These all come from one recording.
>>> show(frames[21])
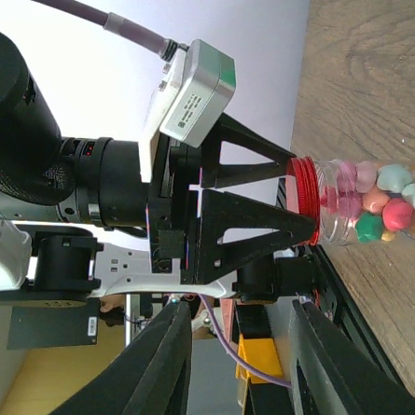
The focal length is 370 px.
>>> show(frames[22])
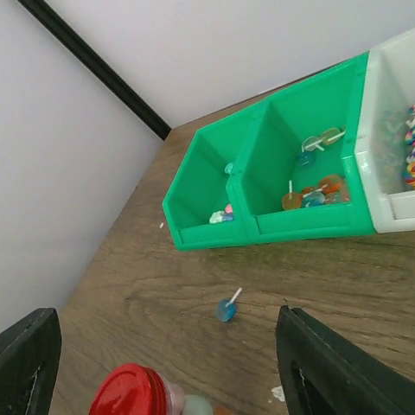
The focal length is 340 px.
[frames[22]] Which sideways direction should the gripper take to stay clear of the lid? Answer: right
